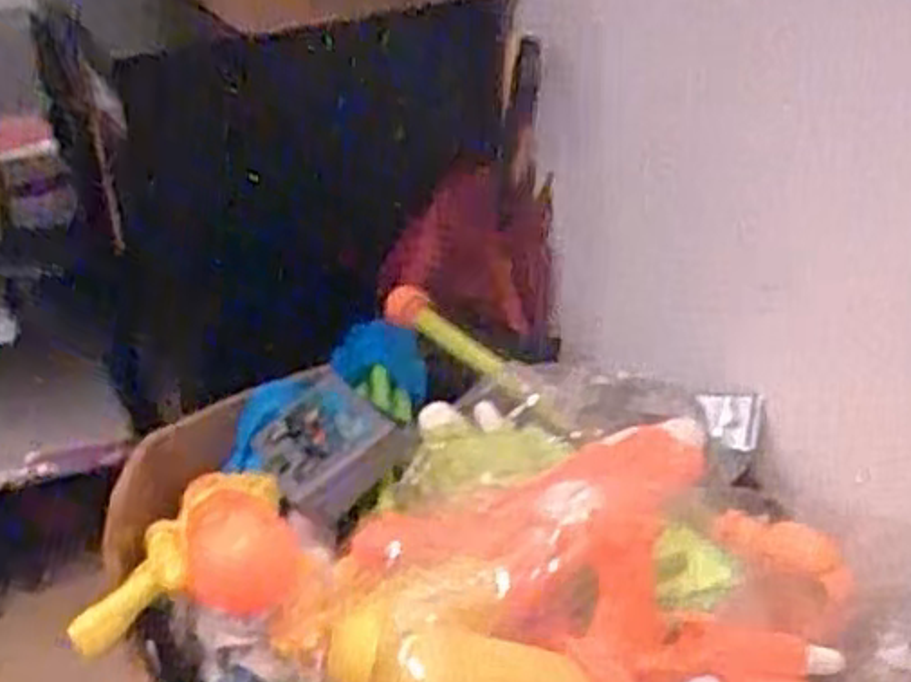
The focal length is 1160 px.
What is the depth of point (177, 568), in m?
0.88
